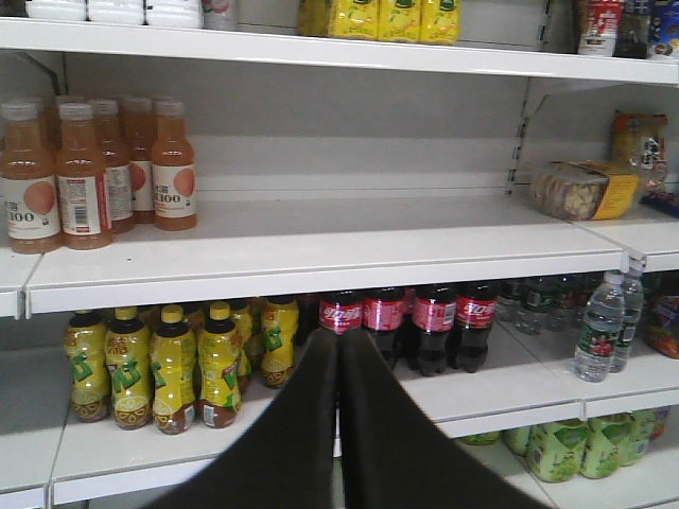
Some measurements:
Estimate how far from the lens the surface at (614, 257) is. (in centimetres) 86.5 centimeters
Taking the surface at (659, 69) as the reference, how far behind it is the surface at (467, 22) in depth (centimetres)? 24.4 centimeters
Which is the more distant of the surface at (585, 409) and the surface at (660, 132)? the surface at (660, 132)
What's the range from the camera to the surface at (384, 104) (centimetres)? 101.9 centimeters
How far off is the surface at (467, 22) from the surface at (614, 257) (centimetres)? 50.3 centimeters
